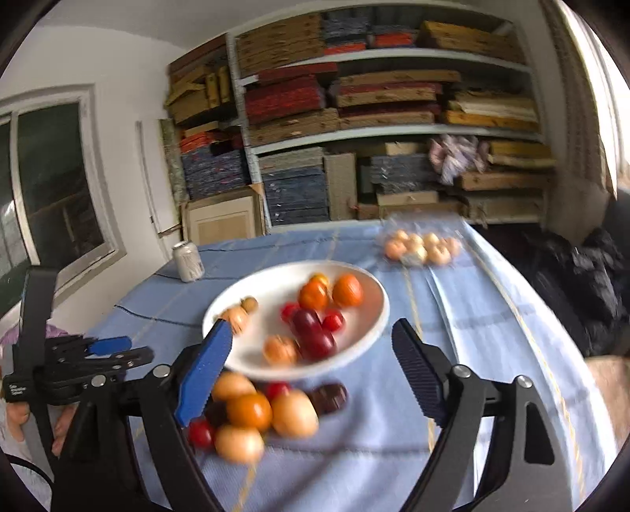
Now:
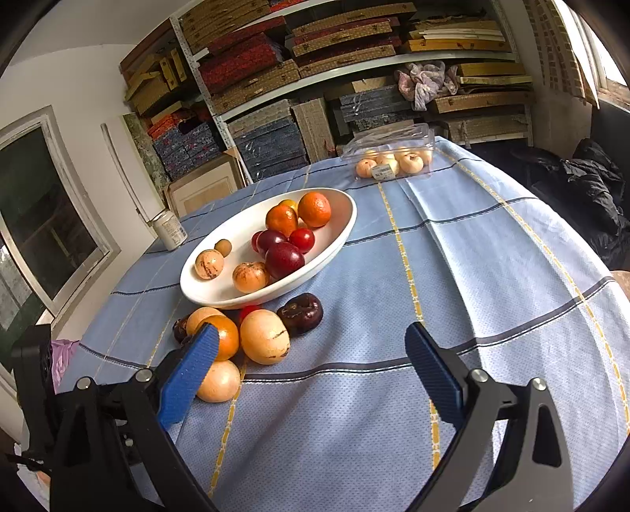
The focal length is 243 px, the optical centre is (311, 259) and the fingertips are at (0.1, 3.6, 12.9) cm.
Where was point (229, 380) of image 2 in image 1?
[256, 448]
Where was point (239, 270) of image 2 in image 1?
[270, 343]
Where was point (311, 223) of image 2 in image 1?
[342, 306]
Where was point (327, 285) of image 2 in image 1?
[353, 372]
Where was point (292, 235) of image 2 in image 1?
[326, 319]
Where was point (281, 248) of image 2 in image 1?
[315, 331]
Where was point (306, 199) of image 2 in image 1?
[342, 282]
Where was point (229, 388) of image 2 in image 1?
[255, 454]
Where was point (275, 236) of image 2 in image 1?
[309, 315]
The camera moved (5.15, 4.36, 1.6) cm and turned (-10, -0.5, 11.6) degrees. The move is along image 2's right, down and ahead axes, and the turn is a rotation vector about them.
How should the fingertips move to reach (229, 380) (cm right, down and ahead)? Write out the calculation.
Same point in image 1: (256, 448)
Lens distortion: too large to triangulate
Depth by eye ≈ 17.1 cm
Right of the camera ≈ -6.6 cm
Down from the camera ≈ 9.9 cm
From the fingertips = (right, down, depth) - fingertips = (-6.6, 9.9, 17.1) - (0.1, 3.6, 12.9) = (-6.7, 6.3, 4.2) cm
If I closed now, would that point be between the fingertips? no
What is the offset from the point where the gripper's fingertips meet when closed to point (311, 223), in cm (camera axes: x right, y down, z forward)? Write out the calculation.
Same point in image 1: (342, 306)
Lens distortion: small
Corrected for the turn = (342, 306) rotated by (10, 0.5, -11.6) degrees = (348, 256)
Shift in x = 348 - 311 = 37 px
Pixels from centre = 348 - 311 = 37 px
Depth = (focal length * move right - pixels from centre * move ahead) / shift = (243 * 5.15 - 37 * 1.6) / 37 = (1251.45 - 59.2) / 37 = 1192.25 / 37 = 32.2 cm
Right of the camera = (x - centre x) * depth / focal length = (311 - 311) * 32.2 / 243 = 0.0 cm
Down from the camera = (y - centre y) * depth / focal length = (223 - 259) * 32.2 / 243 = -4.8 cm
From the fingertips = (right, down, depth) - fingertips = (0.0, -4.8, 32.2) - (0.1, 3.6, 12.9) = (-0.1, -8.4, 19.3) cm
If I closed now, would that point be between the fingertips? no
